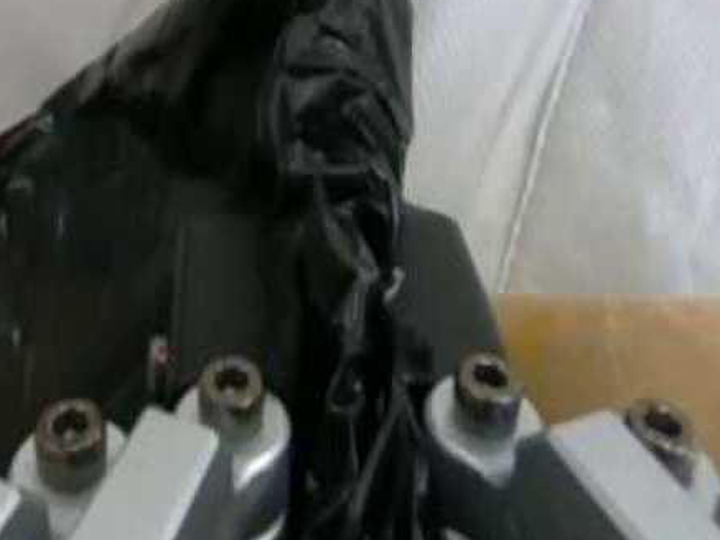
> What's the camera's distance to the black bag seen at (135, 170)? (Unit: inches) Leave out the unit.
4.4
> What's the camera's distance to the spot at pixel (402, 53)? (Unit: inches) Leave out the unit.
4.4
> What's the camera's distance to the spot at pixel (565, 63)? (Unit: inches) Leave out the unit.
6.8
> What's the camera's distance to the spot at pixel (150, 507)? (Unit: inches) Leave out the unit.
2.9
> What's the camera's distance to the spot at pixel (261, 162)? (Unit: inches) Leave out the unit.
4.2
> What's the camera's distance to the spot at pixel (407, 53)? (Unit: inches) Leave out the unit.
4.5
